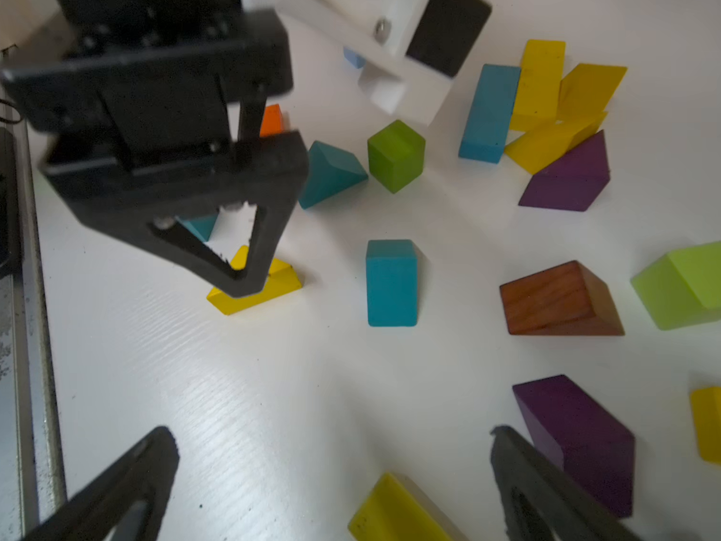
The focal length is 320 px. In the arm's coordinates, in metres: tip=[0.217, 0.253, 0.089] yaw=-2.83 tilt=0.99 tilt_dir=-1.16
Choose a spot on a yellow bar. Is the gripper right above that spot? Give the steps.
Yellow bar: at (398, 519)
Going straight down, the gripper lands at: (352, 454)
Gap right in the image ≈ 0.021 m
Gap up in the image ≈ -0.024 m
Image right, in the arm's axes = (cos(yaw), sin(yaw)) = (cos(-2.83), sin(-2.83)) = (-0.952, -0.307)
Image up, in the arm's axes = (-sin(yaw), cos(yaw)) = (0.307, -0.952)
Move = gap right × image right + gap up × image up = 0.021 × (-0.952, -0.307) + (-0.024) × (0.307, -0.952) = (-0.027, 0.016) m
Target = tip + move = (0.217, 0.253) + (-0.027, 0.016) = (0.190, 0.269) m
Length of the move = √((-0.027)² + 0.016²) = 0.031 m
Lined up (within 0.02 m)? 0.031 ≥ 0.02, so no
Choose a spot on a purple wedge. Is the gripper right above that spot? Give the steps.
Purple wedge: at (576, 445)
Going straight down, the gripper lands at: (352, 454)
Gap right in the image ≈ 0.095 m
Gap up in the image ≈ 0.003 m
Image right, in the arm's axes = (cos(yaw), sin(yaw)) = (cos(-2.83), sin(-2.83)) = (-0.952, -0.307)
Image up, in the arm's axes = (-sin(yaw), cos(yaw)) = (0.307, -0.952)
Move = gap right × image right + gap up × image up = 0.095 × (-0.952, -0.307) + 0.003 × (0.307, -0.952) = (-0.090, -0.032) m
Target = tip + move = (0.217, 0.253) + (-0.090, -0.032) = (0.127, 0.221) m
Length of the move = √((-0.090)² + (-0.032)²) = 0.096 m
Lined up (within 0.02 m)? 0.096 ≥ 0.02, so no
